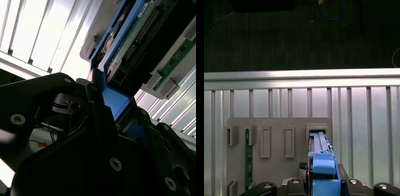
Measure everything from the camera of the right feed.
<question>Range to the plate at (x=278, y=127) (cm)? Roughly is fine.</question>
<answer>It's roughly 32 centimeters from the lens.</answer>
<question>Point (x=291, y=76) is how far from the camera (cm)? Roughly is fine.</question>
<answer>33 centimeters, roughly.</answer>
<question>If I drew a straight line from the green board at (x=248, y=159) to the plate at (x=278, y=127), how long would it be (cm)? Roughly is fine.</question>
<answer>Estimated: 8 centimeters.</answer>
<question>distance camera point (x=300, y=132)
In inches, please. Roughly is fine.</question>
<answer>I'd estimate 12 inches.</answer>
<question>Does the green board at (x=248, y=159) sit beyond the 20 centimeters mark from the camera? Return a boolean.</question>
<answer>true</answer>
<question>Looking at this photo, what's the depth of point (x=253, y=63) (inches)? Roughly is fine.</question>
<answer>It's roughly 45 inches from the lens.</answer>
